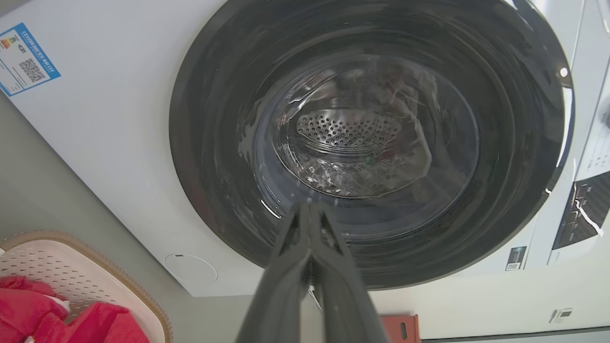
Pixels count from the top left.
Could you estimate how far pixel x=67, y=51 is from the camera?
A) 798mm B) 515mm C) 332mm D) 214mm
C) 332mm
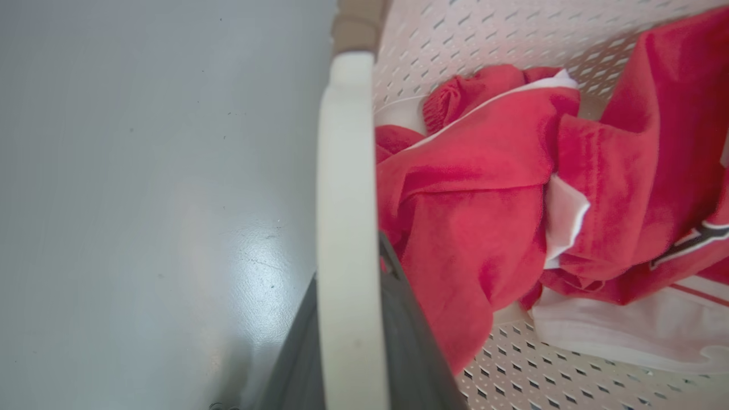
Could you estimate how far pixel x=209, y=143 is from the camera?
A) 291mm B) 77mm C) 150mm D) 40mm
A) 291mm
